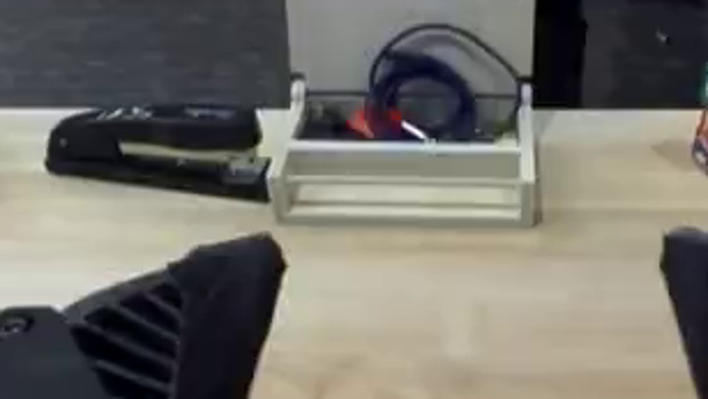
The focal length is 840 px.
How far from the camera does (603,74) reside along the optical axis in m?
2.355

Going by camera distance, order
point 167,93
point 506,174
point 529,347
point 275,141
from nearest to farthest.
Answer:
point 529,347 < point 506,174 < point 275,141 < point 167,93

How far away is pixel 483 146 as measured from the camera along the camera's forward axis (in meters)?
0.589

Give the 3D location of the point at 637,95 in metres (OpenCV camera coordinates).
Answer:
(0.784, -0.288, 2.256)

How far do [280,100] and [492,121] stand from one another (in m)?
1.823

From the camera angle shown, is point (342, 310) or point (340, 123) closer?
point (342, 310)

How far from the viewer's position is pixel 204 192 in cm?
64.2

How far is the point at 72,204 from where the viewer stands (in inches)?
25.46

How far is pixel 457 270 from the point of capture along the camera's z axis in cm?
55.4

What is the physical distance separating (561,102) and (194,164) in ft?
3.690

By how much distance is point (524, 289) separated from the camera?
21.10 inches

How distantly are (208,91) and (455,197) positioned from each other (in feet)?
6.508

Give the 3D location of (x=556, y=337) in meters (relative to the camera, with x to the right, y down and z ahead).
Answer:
(0.123, 0.084, 0.500)

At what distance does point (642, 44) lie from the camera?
2.468 metres

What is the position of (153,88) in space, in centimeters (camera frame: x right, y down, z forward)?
(-57.0, -32.0, 253.0)

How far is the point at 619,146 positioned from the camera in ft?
2.121

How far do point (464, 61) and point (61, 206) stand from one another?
31.3 cm

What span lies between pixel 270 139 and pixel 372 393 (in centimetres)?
27.1

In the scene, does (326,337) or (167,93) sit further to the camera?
(167,93)

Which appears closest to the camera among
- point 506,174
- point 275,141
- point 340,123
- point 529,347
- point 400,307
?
point 529,347

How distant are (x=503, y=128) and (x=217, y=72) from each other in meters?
2.031

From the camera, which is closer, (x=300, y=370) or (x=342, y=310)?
(x=300, y=370)

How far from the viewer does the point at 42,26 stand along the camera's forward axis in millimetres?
2893
